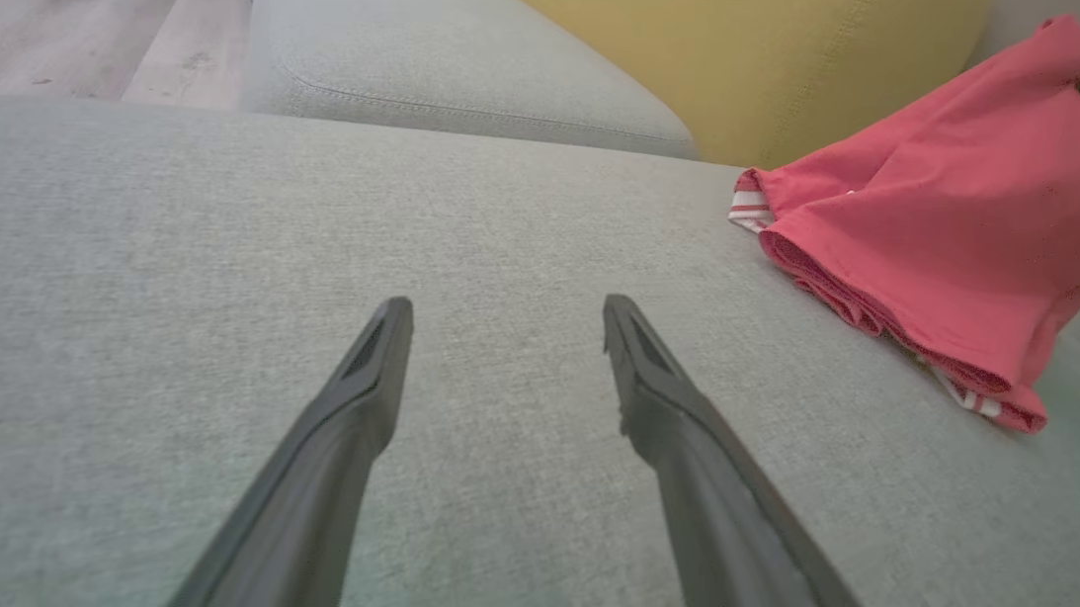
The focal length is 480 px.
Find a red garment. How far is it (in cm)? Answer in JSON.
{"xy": [951, 224], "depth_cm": 23.5}
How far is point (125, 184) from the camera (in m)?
0.182
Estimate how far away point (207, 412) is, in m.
0.119
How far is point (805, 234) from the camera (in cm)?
25.2
